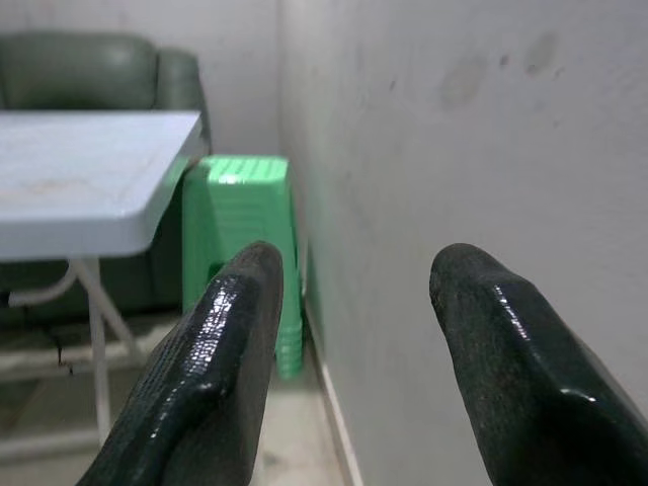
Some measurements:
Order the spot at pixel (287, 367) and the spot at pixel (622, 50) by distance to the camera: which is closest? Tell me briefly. The nearer one is the spot at pixel (622, 50).
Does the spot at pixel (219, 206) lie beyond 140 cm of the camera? nope
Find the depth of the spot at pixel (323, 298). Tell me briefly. That's 100.1 cm.
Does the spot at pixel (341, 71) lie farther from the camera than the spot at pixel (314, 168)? nope
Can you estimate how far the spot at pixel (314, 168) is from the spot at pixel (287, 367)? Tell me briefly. Roughly 51.2 cm.
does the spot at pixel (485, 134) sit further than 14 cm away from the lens yep
